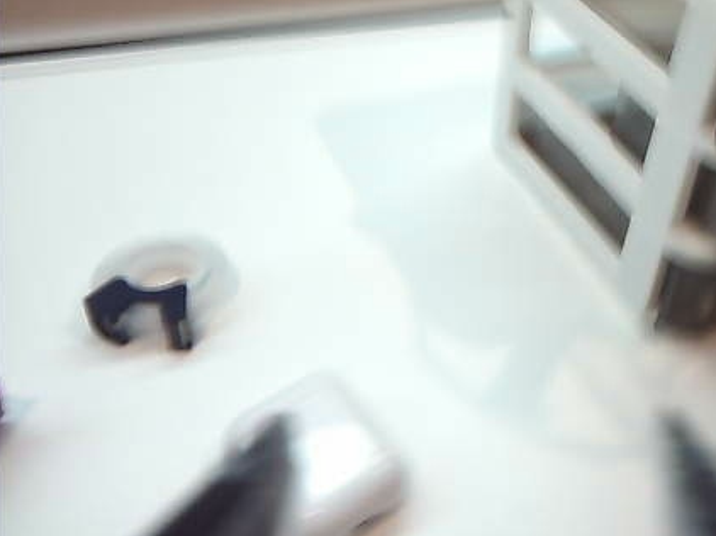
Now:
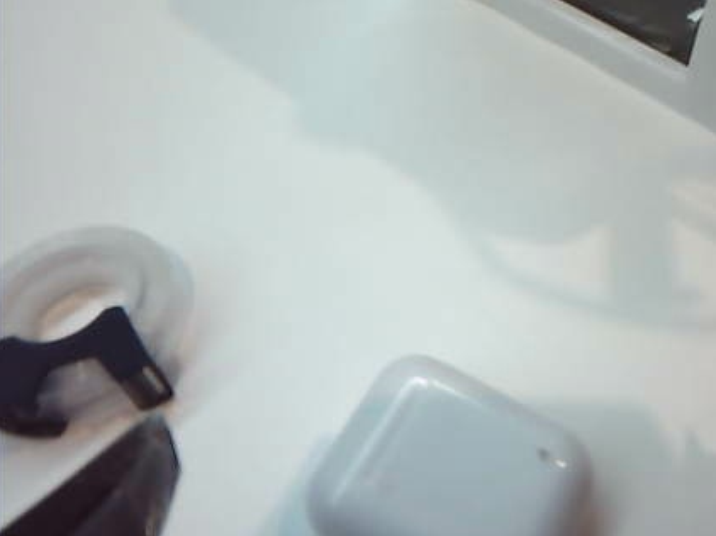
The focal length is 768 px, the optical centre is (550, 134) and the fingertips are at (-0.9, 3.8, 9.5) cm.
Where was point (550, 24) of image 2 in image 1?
[549, 205]
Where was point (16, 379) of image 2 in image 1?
[112, 300]
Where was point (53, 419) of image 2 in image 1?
[121, 333]
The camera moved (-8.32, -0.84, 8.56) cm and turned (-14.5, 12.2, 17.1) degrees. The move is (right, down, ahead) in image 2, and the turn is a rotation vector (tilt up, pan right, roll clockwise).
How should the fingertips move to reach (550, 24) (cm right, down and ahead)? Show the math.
In image 1: (549, 205)
Lens distortion: small
With the camera's turn undone = (549, 205) rotated by (14.5, -12.2, -17.1) degrees = (376, 33)
Parallax in x = 376 - 550 = -174 px
Pixels from centre = 376 - 550 = -174 px
Depth = (focal length × move right - pixels from centre × move ahead) / parallax = (768 × (-8.32) - (-174) × 8.56) / (-174) = (-6389.76 - (-1489.44)) / (-174) = -4900.32 / (-174) = 28.2 cm
Right of the camera = (x - centre x) × depth / focal length = (550 - 550) × 28.2 / 768 = 0.0 cm
Down from the camera = (y - centre y) × depth / focal length = (24 - 134) × 28.2 / 768 = -4.0 cm
Offset = (right, down, depth) - fingertips = (0.0, -4.0, 28.2) - (-0.9, 3.8, 9.5) = (0.9, -7.8, 18.7) cm
If I closed now, would that point be between the fingertips? no
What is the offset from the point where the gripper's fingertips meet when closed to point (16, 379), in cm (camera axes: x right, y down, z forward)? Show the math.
In image 1: (112, 300)
Lens distortion: small
With the camera's turn undone = (112, 300) rotated by (14.5, -12.2, -17.1) degrees = (-57, 274)
Parallax in y = 274 - 379 = -105 px
Pixels from centre = 274 - 134 = 140 px
Depth = (focal length × move down - pixels from centre × move ahead) / parallax = (768 × (-0.84) - 140 × 8.56) / (-105) = (-645.12 - 1198.4) / (-105) = -1843.52 / (-105) = 17.6 cm
Right of the camera = (x - centre x) × depth / focal length = (16 - 550) × 17.6 / 768 = -12.2 cm
Down from the camera = (y - centre y) × depth / focal length = (379 - 134) × 17.6 / 768 = 5.6 cm
Offset = (right, down, depth) - fingertips = (-12.2, 5.6, 17.6) - (-0.9, 3.8, 9.5) = (-11.3, 1.8, 8.1) cm
If I closed now, would that point be between the fingertips? no
